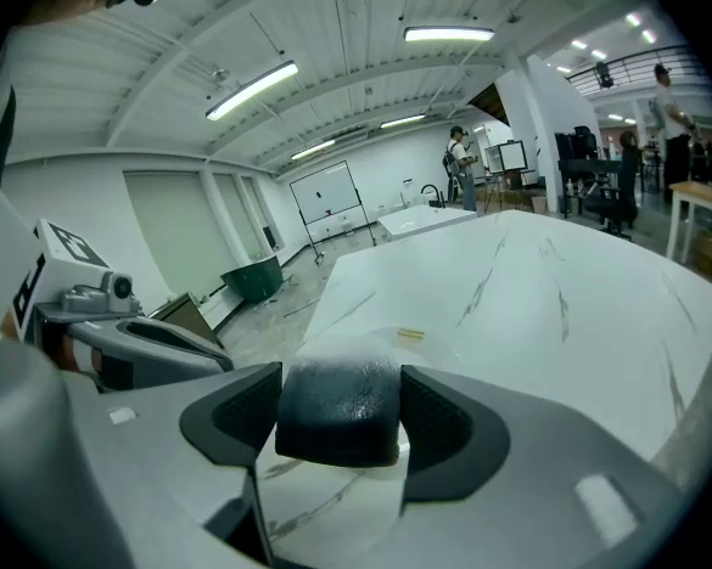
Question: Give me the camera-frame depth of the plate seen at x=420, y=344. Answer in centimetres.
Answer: Close to 21.7 cm.

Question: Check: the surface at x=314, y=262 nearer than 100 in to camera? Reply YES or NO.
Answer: NO

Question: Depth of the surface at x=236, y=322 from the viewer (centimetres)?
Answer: Approximately 241.7 cm.

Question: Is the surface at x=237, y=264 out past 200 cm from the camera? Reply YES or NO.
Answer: YES

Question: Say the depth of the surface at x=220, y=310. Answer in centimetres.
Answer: Roughly 248.1 cm from the viewpoint.

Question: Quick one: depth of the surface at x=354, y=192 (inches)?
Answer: 133.3 in.

